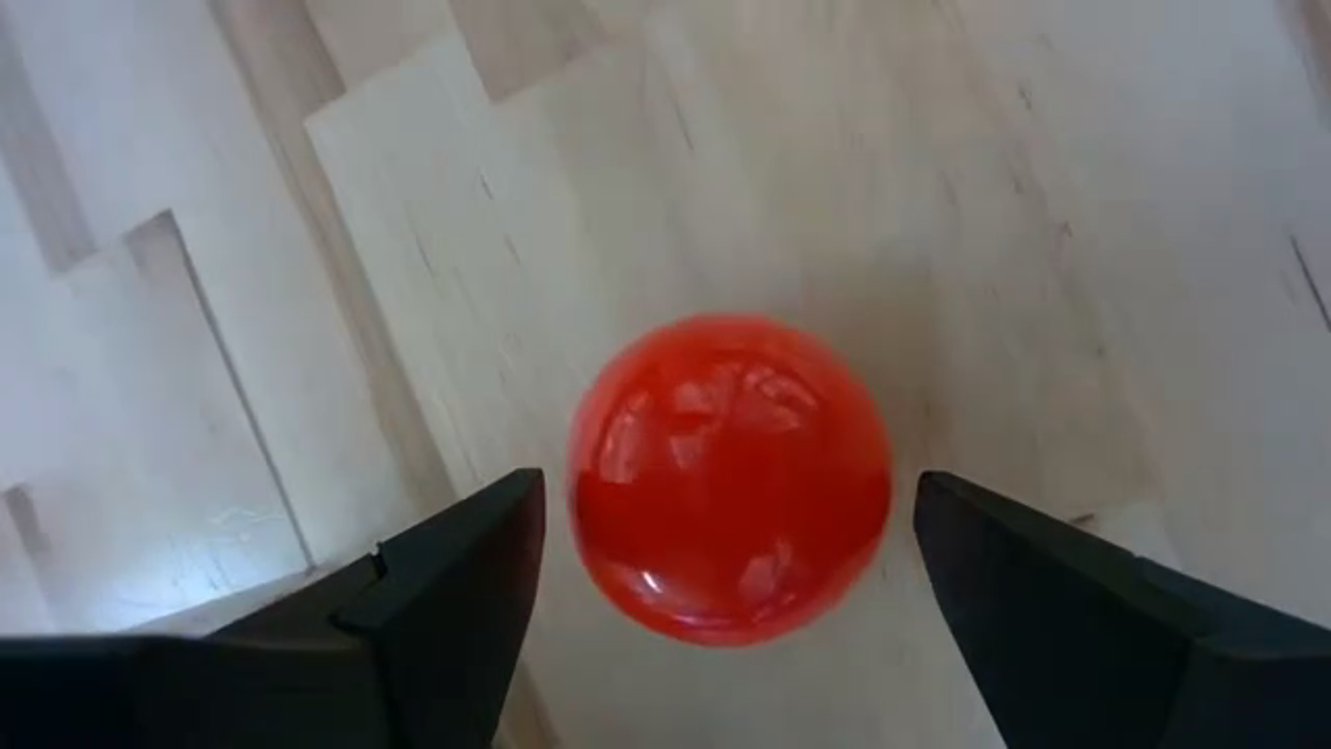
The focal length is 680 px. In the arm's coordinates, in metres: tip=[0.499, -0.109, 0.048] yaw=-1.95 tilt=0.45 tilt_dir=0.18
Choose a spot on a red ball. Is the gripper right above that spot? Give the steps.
Red ball: pixel (733, 475)
Spot straight below the gripper: (733, 499)
Offset right in the image ≈ 0.002 m
Offset up in the image ≈ 0.005 m
Image right, in the arm's axes = (cos(yaw), sin(yaw)) = (cos(-1.95), sin(-1.95)) = (-0.370, -0.929)
Image up, in the arm's axes = (-sin(yaw), cos(yaw)) = (0.929, -0.370)
Move = offset right * image right + offset up * image up = 0.002 * (-0.370, -0.929) + 0.005 * (0.929, -0.370) = (0.004, -0.004) m
New position = tip + move = (0.499, -0.109) + (0.004, -0.004) = (0.503, -0.113) m
Length of the move = sqrt(0.004^2 + (-0.004)^2) = 0.006 m
Lined up (within 0.02 m)? 0.006 < 0.02, so yes
